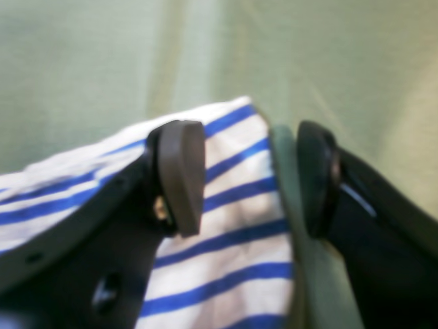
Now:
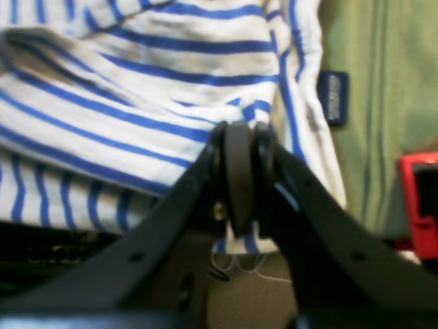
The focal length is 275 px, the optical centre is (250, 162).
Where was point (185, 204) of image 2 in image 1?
on the gripper
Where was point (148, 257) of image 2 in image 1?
on the gripper
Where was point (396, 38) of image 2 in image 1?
out of view
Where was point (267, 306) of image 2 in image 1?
out of view
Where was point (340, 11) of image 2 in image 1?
out of view
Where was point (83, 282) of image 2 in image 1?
on the gripper
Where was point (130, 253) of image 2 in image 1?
on the gripper
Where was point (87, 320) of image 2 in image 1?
on the gripper
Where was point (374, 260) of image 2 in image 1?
on the gripper
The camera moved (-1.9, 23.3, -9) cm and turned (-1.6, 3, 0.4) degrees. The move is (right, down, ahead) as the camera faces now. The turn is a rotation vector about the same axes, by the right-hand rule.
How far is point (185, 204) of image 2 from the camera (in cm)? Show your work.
Match in image 1: it moves with the camera, so can't triangulate
Depth: about 7.6 cm
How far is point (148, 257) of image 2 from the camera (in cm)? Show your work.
Match in image 1: it moves with the camera, so can't triangulate
Depth: about 5.8 cm
